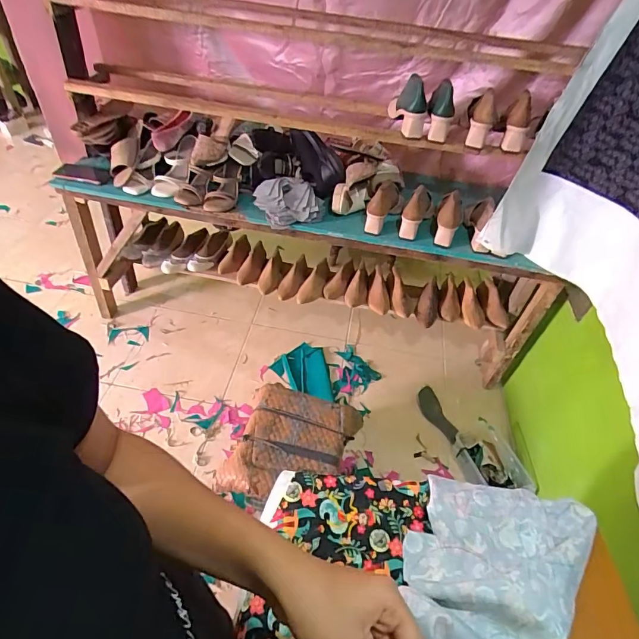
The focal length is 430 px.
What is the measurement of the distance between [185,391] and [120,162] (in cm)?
79.8

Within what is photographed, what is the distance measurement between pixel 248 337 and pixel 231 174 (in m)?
0.70

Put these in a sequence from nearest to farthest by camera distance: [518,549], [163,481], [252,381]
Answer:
[163,481] < [518,549] < [252,381]

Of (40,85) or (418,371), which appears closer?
(40,85)

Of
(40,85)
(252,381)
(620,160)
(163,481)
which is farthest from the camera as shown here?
(252,381)

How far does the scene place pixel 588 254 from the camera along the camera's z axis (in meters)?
1.14

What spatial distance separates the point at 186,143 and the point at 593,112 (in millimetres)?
1107

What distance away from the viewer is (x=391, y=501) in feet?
1.98

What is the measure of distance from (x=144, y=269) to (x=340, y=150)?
1.11 meters

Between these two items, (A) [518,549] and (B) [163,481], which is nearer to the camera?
(B) [163,481]

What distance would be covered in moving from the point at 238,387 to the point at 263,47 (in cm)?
113.0

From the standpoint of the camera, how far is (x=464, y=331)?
1.82 meters

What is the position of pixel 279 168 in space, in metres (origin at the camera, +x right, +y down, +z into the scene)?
(-0.126, -0.472, 1.331)

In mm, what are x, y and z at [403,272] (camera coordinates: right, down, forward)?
(432, -245, 2198)

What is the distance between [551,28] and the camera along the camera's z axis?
3.979ft

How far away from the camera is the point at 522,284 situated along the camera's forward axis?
4.977 ft

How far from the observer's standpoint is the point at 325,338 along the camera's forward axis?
1.78m

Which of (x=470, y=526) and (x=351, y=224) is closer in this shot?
(x=470, y=526)

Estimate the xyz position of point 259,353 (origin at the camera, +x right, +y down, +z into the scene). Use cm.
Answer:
(-24.0, 13.5, 170.4)

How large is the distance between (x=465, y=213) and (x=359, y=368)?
2.350 feet

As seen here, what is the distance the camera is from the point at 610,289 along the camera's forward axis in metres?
1.08

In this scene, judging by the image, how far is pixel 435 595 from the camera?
0.50 meters

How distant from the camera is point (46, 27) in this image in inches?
45.48
